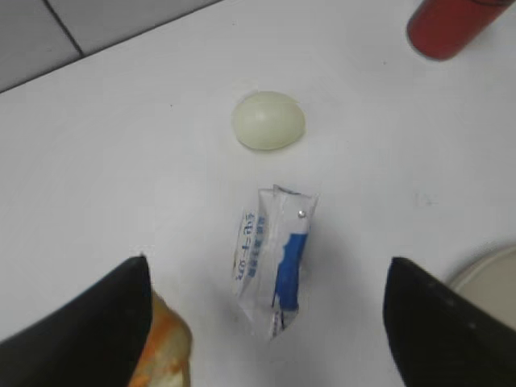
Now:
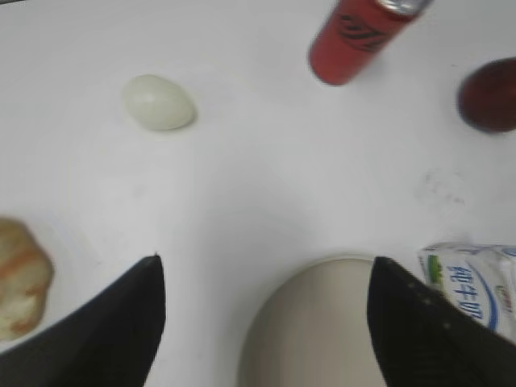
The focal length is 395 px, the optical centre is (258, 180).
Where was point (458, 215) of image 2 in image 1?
out of view
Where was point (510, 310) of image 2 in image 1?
out of view
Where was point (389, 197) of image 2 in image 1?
out of view
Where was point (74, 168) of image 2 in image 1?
[187, 214]
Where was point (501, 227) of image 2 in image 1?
out of view
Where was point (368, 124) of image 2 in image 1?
[495, 95]
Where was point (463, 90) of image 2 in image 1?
out of view
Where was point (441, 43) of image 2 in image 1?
out of view
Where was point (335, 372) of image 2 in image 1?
out of view
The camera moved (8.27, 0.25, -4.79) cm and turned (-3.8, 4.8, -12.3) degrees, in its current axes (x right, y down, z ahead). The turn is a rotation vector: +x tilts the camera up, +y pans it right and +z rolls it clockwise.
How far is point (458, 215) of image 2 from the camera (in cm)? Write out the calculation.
Same point in image 1: out of view, so can't triangulate
Depth ≈ 43.3 cm
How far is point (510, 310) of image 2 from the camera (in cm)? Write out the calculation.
Same point in image 1: out of view, so can't triangulate
Depth ≈ 29.4 cm
